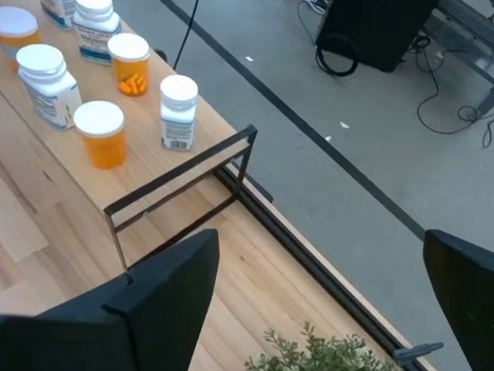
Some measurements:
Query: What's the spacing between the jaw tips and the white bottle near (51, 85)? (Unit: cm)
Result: 37.3
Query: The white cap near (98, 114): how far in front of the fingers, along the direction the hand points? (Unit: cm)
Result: 25.1
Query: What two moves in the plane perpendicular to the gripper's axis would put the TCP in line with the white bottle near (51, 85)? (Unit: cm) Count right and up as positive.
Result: [-26.0, 2.7]
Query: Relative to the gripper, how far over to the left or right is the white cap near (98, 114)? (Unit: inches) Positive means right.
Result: -8.2
